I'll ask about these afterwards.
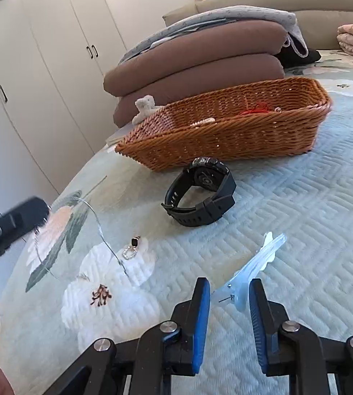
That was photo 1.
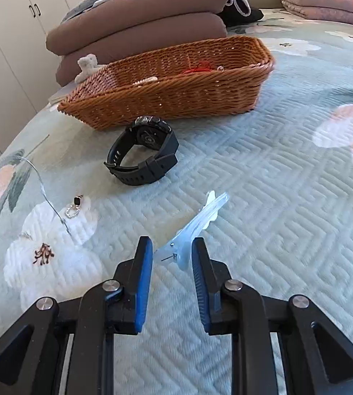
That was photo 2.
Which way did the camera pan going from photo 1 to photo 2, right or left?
right
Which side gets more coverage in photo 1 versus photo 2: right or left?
left
